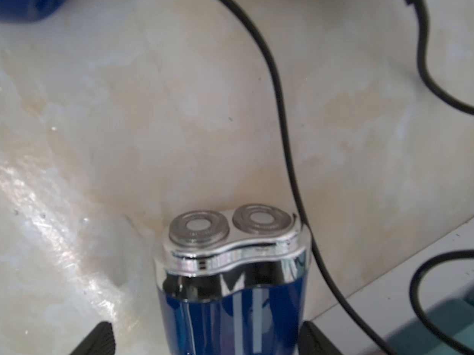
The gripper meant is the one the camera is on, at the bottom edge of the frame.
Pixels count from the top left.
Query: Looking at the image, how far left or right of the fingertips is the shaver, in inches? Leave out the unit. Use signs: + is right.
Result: +0.3
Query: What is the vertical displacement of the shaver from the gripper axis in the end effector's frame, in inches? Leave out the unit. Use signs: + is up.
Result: +0.9
